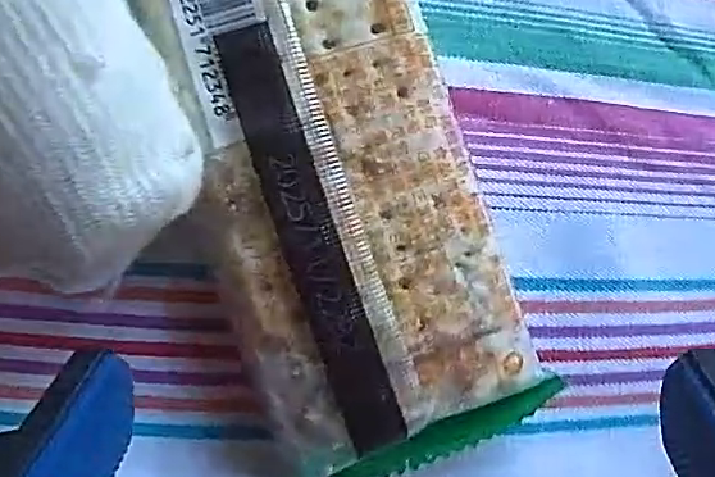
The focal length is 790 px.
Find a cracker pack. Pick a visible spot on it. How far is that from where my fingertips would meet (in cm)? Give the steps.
Where the fingertips would meet: at (396, 343), depth ≈ 12.9 cm
Cracker pack: at (358, 166), depth ≈ 13.8 cm
Ahead = object depth − fingertip depth = 13.8 − 12.9 = 0.9 cm
Right of the fingertips ≈ -0.7 cm
Down from the fingertips ≈ -2.9 cm
Total distance = √(ahead² + right² + down²) = √(0.9² + (-0.7)² + (-2.9)²) = 3.1 cm
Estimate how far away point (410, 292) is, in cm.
13.8
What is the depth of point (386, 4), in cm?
14.2
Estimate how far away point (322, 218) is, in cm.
13.6
